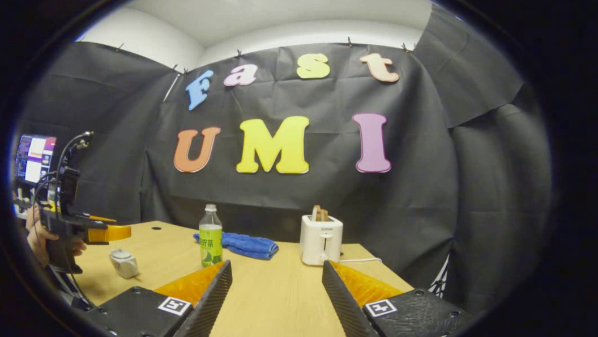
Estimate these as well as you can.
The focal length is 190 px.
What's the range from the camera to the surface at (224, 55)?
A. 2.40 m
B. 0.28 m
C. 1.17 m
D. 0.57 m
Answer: C.
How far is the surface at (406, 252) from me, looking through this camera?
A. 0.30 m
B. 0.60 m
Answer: B.
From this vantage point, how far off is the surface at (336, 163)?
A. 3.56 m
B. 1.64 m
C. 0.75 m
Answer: C.
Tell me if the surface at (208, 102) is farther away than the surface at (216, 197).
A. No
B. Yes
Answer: B.
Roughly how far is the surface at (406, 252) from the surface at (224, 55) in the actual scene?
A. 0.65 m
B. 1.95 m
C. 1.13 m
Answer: B.
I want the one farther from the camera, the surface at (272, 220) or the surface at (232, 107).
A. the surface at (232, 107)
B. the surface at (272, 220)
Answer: A.
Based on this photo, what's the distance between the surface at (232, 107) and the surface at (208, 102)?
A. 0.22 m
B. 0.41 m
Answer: A.
